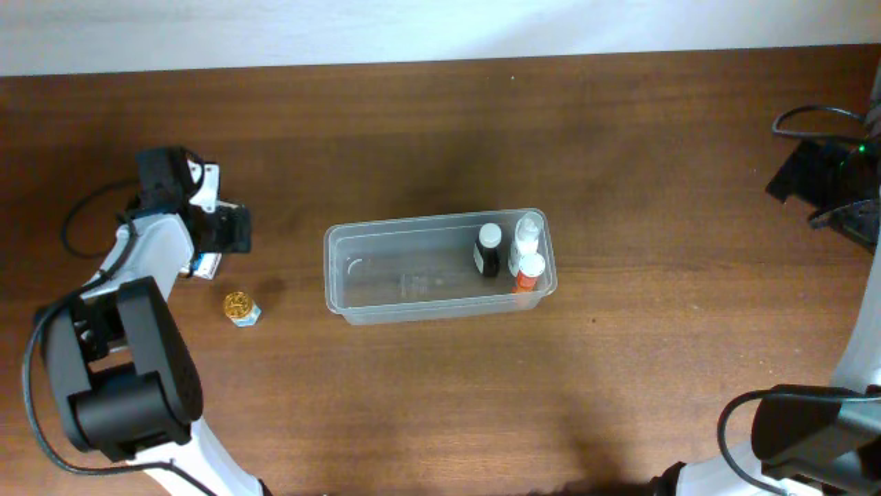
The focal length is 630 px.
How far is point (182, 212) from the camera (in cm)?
69.6
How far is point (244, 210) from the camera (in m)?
0.907
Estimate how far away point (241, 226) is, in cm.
90.0
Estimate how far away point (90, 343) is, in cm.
52.5
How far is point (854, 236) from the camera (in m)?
0.621
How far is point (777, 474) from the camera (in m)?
0.496
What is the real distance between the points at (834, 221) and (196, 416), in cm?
62.9
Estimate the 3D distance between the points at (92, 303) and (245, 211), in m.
0.408
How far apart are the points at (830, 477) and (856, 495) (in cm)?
2.9
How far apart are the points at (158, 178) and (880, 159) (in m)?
0.724
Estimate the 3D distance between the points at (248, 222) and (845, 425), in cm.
75.1
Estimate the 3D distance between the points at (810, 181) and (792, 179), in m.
0.027
